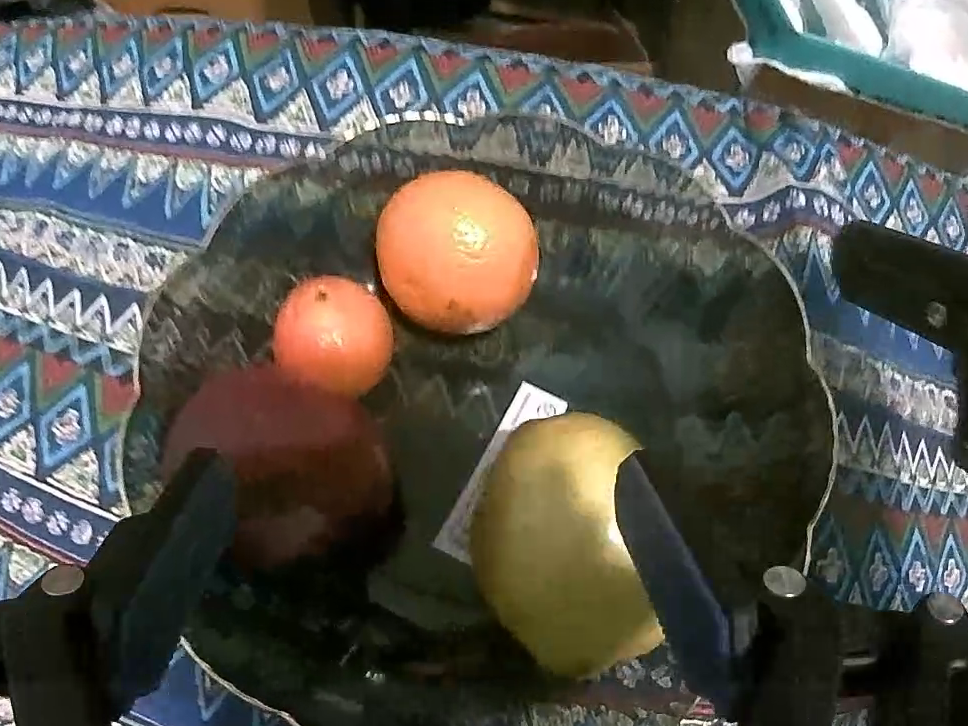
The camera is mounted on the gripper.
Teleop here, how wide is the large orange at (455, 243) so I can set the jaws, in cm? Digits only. 5.9
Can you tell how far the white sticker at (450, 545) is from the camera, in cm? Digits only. 21.0
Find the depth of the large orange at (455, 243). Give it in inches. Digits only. 8.4
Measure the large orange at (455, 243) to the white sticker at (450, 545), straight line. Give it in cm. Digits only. 10.9
